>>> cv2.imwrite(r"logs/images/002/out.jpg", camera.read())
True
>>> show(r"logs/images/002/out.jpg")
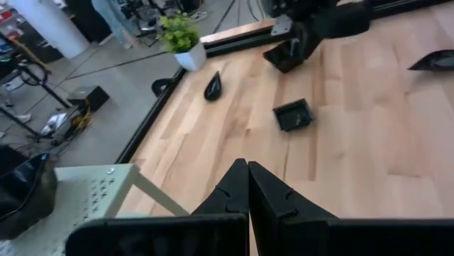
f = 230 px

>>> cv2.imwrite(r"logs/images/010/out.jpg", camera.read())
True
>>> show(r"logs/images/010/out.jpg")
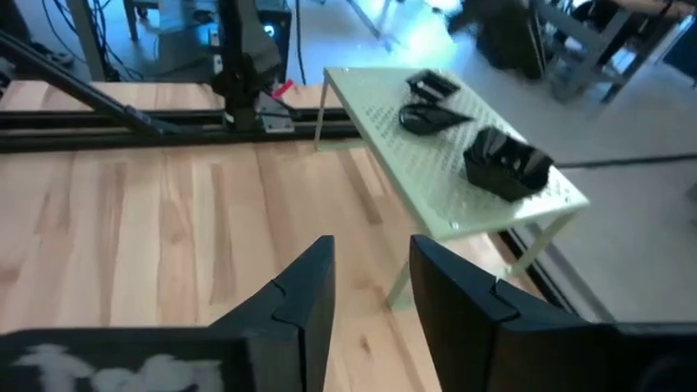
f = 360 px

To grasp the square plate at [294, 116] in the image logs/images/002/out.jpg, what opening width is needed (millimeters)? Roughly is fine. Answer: 58
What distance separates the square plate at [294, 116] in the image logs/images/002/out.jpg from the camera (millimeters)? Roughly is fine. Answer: 410
